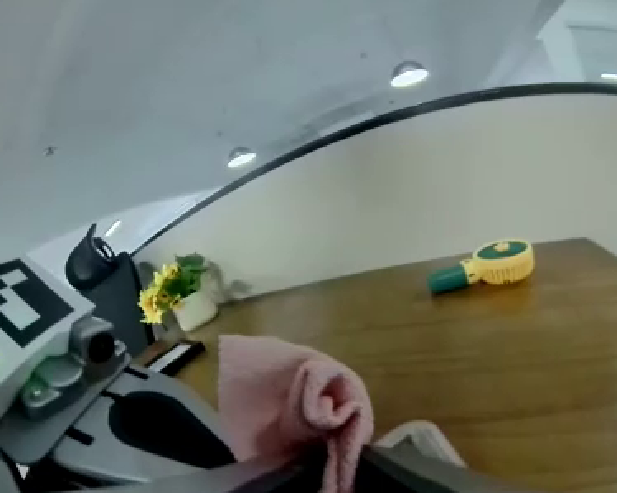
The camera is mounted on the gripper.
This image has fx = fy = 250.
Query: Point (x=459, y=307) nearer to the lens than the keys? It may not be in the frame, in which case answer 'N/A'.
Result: N/A
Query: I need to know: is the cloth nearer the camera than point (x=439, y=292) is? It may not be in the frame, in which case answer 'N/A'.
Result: yes
